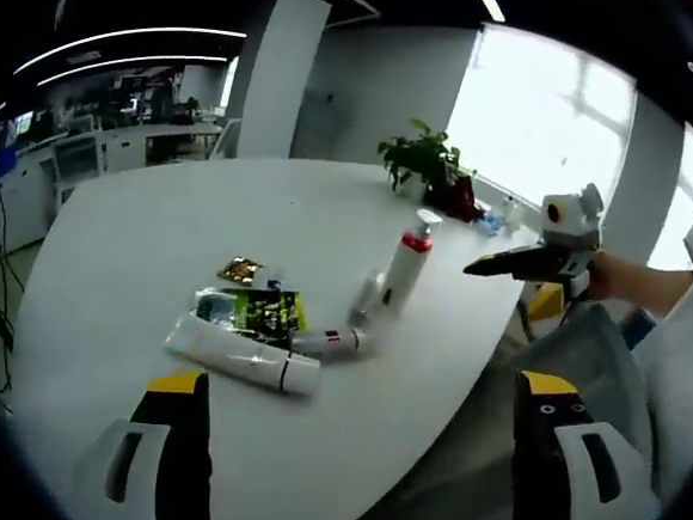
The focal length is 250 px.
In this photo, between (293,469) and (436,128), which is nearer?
(293,469)

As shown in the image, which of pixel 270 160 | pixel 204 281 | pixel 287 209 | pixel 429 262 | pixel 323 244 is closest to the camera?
pixel 204 281

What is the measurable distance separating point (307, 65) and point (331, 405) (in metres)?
3.288

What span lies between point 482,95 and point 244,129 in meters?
2.544

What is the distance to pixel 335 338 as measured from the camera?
0.948 feet

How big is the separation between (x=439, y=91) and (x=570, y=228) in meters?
2.701

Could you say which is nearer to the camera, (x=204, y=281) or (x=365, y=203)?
(x=204, y=281)

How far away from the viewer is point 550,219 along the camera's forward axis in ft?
0.754

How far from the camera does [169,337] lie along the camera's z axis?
0.816ft

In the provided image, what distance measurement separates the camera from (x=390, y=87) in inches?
96.79

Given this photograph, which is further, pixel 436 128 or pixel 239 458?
pixel 436 128

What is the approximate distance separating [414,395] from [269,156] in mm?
3108

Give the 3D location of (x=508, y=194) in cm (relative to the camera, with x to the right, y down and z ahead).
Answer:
(151.1, -62.8, 197.3)

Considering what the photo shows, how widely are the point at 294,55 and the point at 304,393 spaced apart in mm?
3187

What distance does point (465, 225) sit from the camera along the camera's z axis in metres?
0.988

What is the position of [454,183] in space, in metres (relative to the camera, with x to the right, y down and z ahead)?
(0.478, -0.344, 1.021)

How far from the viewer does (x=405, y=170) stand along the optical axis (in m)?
1.006

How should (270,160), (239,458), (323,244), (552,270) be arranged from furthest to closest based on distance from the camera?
(270,160) → (323,244) → (552,270) → (239,458)

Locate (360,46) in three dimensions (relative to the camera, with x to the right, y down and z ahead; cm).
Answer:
(12.7, -288.6, 250.8)

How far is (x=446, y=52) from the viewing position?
6.220 ft

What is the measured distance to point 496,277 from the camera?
0.616 m

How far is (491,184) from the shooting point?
2.066m

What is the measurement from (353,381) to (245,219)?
44.0cm
